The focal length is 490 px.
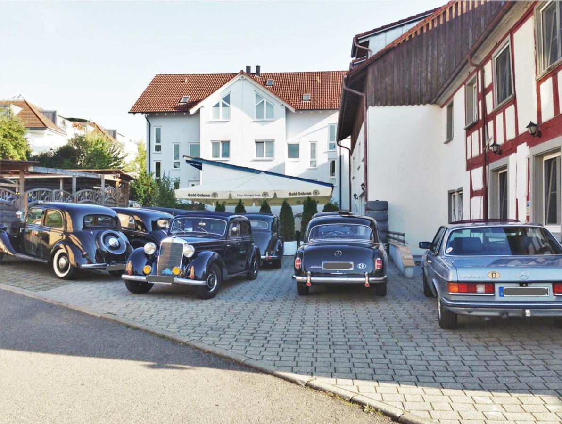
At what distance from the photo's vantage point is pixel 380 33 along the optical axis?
20922 millimetres

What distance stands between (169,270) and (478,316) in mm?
5322

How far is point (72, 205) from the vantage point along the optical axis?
11.6 metres

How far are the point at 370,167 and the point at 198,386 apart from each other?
48.8ft

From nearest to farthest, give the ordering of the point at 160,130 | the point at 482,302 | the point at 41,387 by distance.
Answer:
the point at 41,387, the point at 482,302, the point at 160,130

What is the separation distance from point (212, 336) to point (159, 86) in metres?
36.6

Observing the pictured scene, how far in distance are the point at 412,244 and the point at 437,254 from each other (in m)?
10.9

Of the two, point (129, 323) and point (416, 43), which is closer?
point (129, 323)

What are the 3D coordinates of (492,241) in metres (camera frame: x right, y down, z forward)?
(2.90, 0.41, 6.72)

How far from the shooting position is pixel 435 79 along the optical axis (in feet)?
57.2

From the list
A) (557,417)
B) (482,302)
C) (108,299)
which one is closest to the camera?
(557,417)

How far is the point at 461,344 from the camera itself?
231 inches

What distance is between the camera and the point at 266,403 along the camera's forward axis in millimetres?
4109

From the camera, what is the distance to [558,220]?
879cm

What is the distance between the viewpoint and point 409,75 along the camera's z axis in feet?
58.6

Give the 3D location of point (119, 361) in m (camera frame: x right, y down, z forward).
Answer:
(-1.73, 1.60, 5.27)

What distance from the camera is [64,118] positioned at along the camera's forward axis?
65000mm

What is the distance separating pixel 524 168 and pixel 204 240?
6.55 meters

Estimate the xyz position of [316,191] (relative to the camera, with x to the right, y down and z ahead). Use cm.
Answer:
(123, -70, 1722)

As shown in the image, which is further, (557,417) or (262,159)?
(262,159)

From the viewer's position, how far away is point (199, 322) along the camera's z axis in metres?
7.14

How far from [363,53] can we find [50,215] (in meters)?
16.7

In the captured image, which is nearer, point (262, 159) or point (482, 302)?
point (482, 302)
